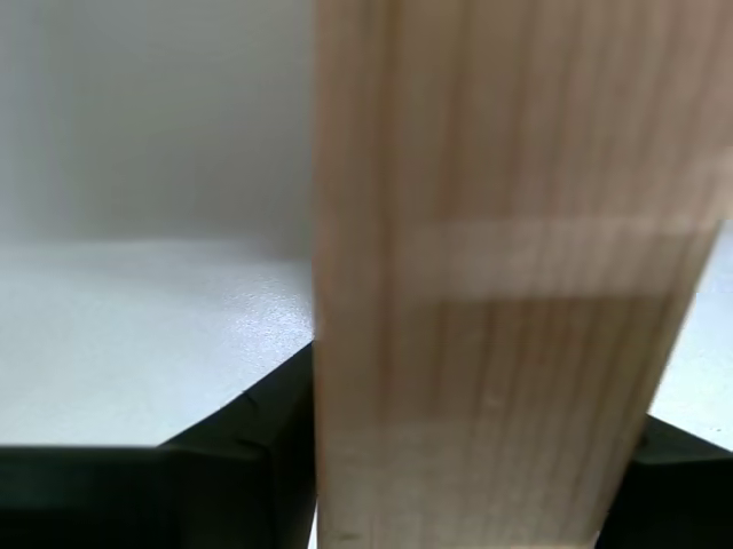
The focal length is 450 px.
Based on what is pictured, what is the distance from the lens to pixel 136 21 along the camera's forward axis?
95mm
